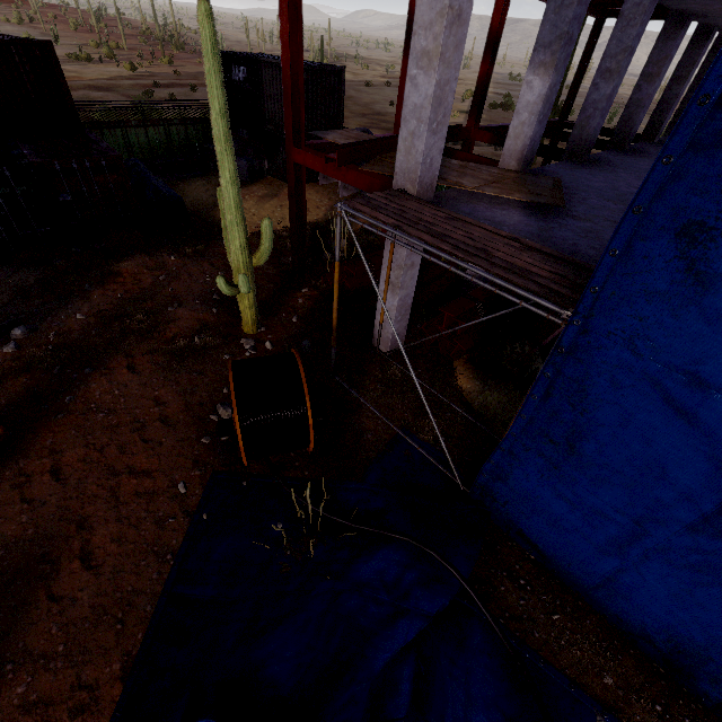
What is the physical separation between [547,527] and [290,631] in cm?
395

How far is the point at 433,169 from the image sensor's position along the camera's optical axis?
6.79 m

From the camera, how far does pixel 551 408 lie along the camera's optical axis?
4.55 meters

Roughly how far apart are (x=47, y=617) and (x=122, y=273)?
9452 millimetres

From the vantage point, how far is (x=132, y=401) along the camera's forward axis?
761cm

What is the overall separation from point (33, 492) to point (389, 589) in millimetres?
6051

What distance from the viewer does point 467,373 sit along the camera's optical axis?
354 inches

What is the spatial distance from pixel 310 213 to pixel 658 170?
14.4 metres

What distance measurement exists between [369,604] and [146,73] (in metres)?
87.5

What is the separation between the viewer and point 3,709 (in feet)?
13.7

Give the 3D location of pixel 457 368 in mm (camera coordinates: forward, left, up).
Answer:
(9242, -2469, -188)

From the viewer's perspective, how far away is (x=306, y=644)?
4.78 meters

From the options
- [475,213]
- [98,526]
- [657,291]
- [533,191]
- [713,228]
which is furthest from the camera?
[533,191]

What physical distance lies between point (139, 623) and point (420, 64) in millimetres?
9172

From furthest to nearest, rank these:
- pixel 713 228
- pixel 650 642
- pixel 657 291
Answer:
1. pixel 650 642
2. pixel 657 291
3. pixel 713 228

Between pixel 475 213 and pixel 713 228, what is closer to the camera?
pixel 713 228

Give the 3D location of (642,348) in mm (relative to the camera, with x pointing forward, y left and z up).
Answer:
(3531, -2753, 127)

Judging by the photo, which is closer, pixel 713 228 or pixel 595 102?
pixel 713 228

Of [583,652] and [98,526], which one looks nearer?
[583,652]

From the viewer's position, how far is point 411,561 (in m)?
5.28

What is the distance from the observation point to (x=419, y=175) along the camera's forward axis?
21.6ft

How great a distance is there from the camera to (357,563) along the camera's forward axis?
5.41 meters

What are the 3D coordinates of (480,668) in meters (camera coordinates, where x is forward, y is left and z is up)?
(4.70, -1.55, -4.01)
